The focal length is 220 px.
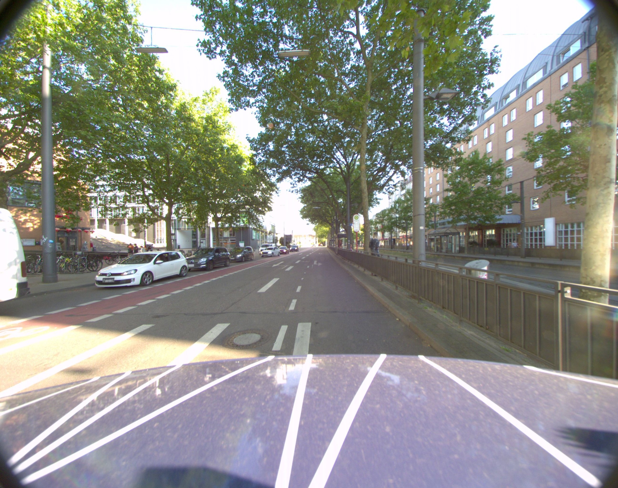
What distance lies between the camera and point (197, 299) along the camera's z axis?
23.6 feet

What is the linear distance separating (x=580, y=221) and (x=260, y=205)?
128 ft

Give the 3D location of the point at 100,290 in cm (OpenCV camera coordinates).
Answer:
(-805, 168, 830)

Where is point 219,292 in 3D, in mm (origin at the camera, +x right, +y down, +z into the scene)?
(-3328, 1712, 8010)

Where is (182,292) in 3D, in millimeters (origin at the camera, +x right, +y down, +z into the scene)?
(-4909, 1754, 8337)

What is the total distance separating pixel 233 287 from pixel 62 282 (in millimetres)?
8711

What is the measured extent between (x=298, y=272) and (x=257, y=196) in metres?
21.8

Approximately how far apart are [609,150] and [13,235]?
34.5 ft

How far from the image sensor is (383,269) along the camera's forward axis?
731 centimetres

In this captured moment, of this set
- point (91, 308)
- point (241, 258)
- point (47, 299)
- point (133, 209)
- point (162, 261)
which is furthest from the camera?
point (133, 209)

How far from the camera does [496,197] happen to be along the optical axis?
870 inches

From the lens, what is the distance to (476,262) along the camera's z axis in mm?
17988

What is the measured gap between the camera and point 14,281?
5.14m

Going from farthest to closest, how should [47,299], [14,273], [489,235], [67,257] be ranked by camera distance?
[489,235] → [67,257] → [47,299] → [14,273]

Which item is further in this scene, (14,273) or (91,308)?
(91,308)

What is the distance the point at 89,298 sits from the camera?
25.1 feet

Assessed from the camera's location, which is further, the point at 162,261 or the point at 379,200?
the point at 379,200

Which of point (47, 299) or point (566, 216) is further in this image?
point (566, 216)

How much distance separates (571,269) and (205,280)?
62.8 ft

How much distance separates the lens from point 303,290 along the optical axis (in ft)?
26.1

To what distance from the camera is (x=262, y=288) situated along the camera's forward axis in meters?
8.42

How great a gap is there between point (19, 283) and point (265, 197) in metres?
29.4

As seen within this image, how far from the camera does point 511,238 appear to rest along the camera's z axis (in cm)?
3308
